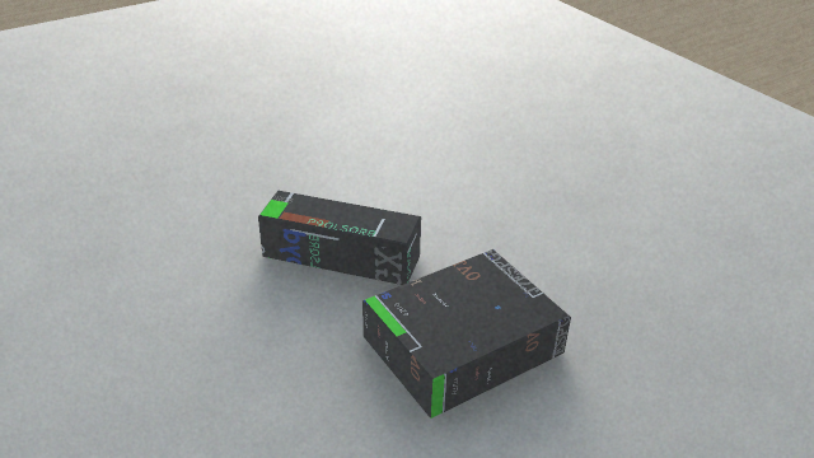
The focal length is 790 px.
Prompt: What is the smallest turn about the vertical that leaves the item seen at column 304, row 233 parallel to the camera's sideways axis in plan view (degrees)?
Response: about 16°

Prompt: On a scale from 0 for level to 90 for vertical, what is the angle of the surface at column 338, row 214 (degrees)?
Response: about 0°

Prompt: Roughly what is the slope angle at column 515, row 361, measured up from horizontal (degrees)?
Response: about 90°

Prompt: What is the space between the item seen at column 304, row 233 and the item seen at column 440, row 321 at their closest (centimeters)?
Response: about 2.1 centimeters

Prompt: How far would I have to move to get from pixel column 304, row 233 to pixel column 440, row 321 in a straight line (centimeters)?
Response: about 9.6 centimeters

